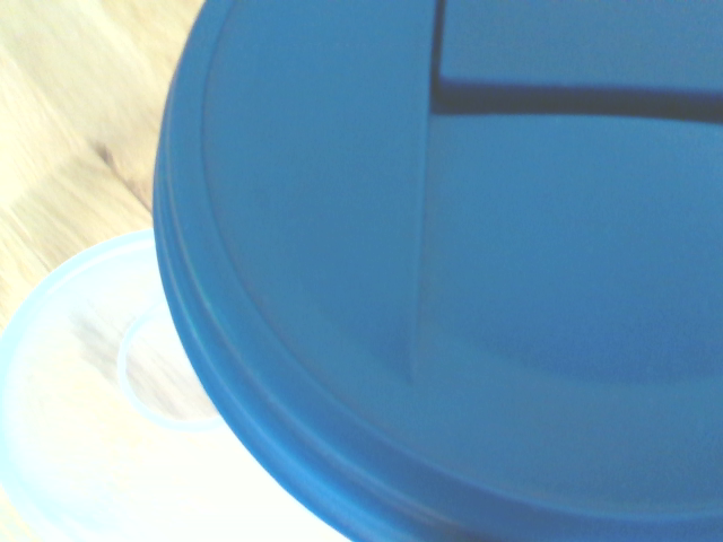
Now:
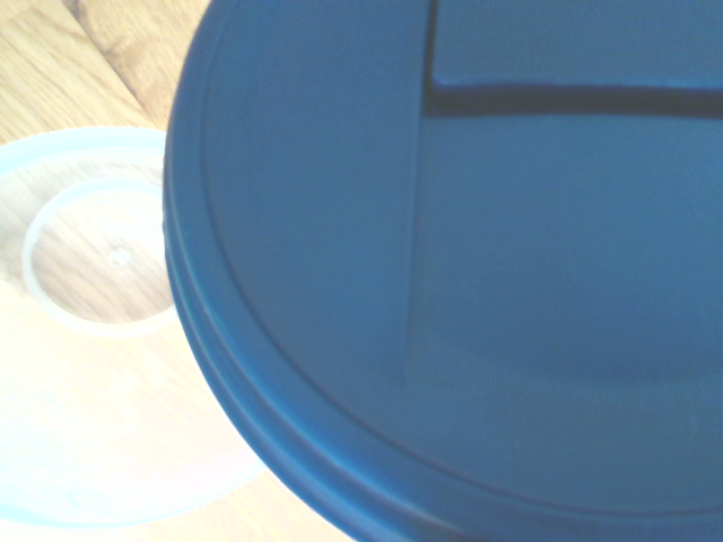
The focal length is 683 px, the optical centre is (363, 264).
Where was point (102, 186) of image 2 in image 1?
[128, 287]
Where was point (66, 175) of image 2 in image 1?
[100, 280]
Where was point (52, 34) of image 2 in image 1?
[87, 172]
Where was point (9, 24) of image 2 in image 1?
[56, 167]
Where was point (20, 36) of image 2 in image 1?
[64, 176]
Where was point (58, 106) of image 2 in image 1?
[93, 226]
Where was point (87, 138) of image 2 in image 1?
[115, 248]
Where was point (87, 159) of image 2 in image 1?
[116, 265]
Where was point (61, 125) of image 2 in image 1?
[96, 241]
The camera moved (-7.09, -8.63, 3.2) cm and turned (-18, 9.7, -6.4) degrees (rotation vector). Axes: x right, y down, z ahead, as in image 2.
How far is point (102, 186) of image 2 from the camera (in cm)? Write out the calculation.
In image 1: (128, 287)
Lens distortion: small
Corrected for the turn = (128, 287) rotated by (18, -9.7, 6.4) degrees = (-15, 22)
Disparity in y = 22 - 186 = -164 px
Pixels from centre = 22 - 264 = -242 px
Depth = (focal length * move down - pixels from centre * move ahead) / disparity = (683 * (-8.63) - (-242) * 3.2) / (-164) = (-5894.29 - (-774.4)) / (-164) = -5119.89 / (-164) = 31.2 cm
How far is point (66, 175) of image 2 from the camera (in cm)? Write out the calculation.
In image 1: (100, 280)
Lens distortion: small
Corrected for the turn = (100, 280) rotated by (18, -9.7, 6.4) degrees = (-50, 9)
Disparity in y = 9 - 175 = -166 px
Pixels from centre = 9 - 264 = -255 px
Depth = (focal length * move down - pixels from centre * move ahead) / disparity = (683 * (-8.63) - (-255) * 3.2) / (-166) = (-5894.29 - (-816)) / (-166) = -5078.29 / (-166) = 30.6 cm
